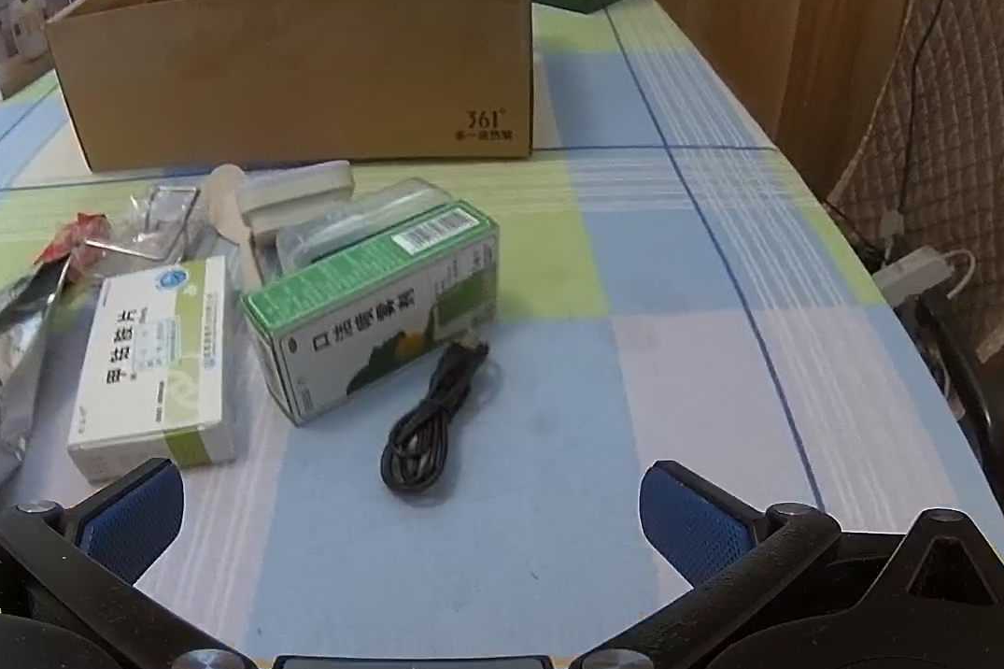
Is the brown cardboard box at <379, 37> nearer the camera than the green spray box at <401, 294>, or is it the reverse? the green spray box
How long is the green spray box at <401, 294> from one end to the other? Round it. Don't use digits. twelve centimetres
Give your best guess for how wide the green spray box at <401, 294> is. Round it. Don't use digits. six centimetres
